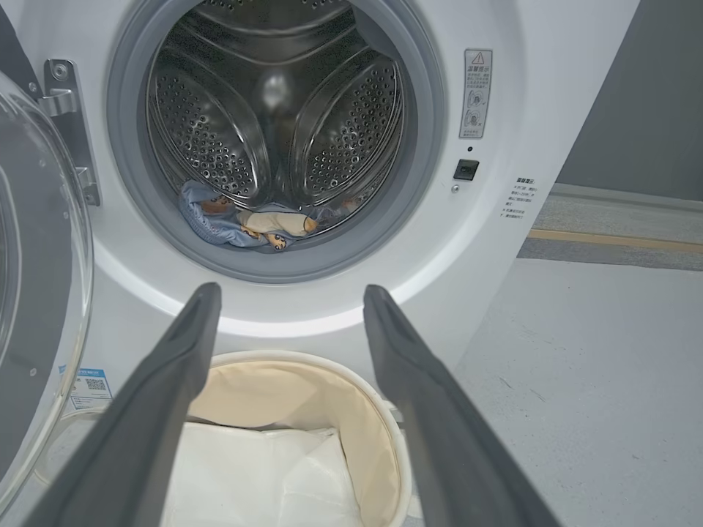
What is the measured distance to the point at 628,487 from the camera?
67.1 cm

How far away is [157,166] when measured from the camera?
1.187 feet

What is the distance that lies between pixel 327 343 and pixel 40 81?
42.4 cm

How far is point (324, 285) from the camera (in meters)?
0.465

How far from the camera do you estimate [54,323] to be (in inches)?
9.50

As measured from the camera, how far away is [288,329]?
0.482m

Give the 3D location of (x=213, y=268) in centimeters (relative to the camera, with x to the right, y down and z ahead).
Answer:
(-16.7, 0.7, 41.9)

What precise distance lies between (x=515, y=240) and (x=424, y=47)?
24.2 cm

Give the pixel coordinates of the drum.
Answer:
(217, 132)

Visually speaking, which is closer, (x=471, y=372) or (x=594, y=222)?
(x=471, y=372)

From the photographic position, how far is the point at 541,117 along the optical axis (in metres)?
0.362

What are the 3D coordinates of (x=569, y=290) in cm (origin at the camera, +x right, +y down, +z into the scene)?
(67.7, 8.3, 120.2)

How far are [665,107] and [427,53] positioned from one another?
5.266 ft

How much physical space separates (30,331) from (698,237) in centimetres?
201.1

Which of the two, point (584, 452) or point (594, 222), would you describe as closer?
point (584, 452)

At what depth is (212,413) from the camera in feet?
1.550

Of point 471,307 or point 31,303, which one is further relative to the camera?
point 471,307

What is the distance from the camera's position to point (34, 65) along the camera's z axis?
258mm
